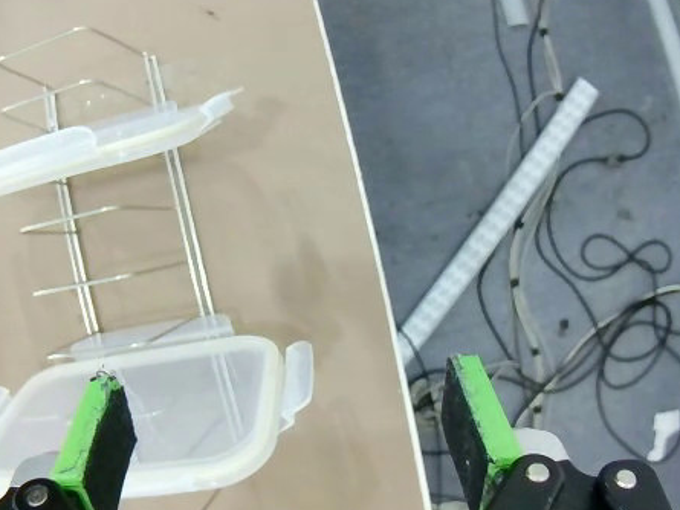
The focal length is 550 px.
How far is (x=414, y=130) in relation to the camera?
124.8 cm

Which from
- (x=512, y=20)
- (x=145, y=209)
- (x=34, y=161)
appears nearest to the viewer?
(x=34, y=161)

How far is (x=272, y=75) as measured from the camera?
0.37 metres

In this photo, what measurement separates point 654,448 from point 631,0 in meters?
1.16

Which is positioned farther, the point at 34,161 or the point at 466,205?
the point at 466,205

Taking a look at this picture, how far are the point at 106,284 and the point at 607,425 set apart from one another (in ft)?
4.26

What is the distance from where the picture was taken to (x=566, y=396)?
1.27 metres

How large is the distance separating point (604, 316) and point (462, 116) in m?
0.59

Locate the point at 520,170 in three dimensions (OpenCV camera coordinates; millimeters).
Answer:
(412, -192, 1219)

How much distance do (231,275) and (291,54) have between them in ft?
0.52

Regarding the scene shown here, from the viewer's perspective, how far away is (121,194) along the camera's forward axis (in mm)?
378

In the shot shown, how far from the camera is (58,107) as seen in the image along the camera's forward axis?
375mm

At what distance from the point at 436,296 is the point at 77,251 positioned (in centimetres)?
98.1

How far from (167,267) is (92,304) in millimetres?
68

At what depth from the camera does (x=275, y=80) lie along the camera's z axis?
369 millimetres

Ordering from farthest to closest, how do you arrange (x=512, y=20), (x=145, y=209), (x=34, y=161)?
(x=512, y=20) → (x=145, y=209) → (x=34, y=161)

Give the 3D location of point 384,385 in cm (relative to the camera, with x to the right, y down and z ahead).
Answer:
(3.2, 9.1, 38.2)

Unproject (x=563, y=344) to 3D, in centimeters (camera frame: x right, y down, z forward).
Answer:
(54.1, 21.3, 126.5)

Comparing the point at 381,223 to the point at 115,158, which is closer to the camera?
the point at 115,158

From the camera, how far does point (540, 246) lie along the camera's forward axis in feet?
4.10

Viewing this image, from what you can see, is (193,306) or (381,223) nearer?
(193,306)

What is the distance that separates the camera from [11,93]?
375 millimetres

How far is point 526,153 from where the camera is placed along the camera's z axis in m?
1.23
